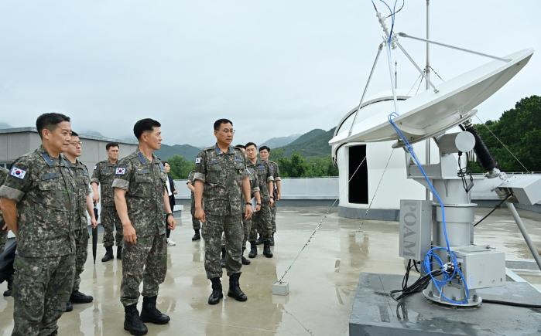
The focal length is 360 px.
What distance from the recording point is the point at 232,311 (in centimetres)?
356

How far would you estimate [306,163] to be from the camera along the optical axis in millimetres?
27094

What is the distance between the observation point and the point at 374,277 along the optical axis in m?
3.78

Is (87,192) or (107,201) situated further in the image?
(107,201)

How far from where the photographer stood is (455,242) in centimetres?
300

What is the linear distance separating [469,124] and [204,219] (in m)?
2.77

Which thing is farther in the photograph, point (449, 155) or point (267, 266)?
point (267, 266)

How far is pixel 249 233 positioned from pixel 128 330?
10.1 feet

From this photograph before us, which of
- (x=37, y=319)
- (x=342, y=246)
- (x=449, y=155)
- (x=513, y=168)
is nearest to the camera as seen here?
(x=37, y=319)

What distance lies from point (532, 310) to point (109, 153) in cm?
547

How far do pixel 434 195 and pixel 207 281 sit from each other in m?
2.94

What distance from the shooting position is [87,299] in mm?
3855

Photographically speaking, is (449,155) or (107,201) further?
(107,201)

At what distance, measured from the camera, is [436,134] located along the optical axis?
124 inches

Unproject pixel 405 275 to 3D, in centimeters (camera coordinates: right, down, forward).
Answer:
(130, 103, 343)

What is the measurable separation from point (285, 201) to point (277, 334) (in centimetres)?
1375

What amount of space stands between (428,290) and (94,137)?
13.3m

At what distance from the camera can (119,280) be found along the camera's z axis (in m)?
4.70

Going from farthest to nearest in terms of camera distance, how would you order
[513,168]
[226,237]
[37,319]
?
[513,168] > [226,237] > [37,319]

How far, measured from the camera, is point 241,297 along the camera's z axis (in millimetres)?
3852

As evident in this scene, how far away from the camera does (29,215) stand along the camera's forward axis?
253cm

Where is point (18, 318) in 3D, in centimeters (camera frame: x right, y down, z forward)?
(-169, 101, 240)

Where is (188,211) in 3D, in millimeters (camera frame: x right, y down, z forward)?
(-3246, 1715, 14203)
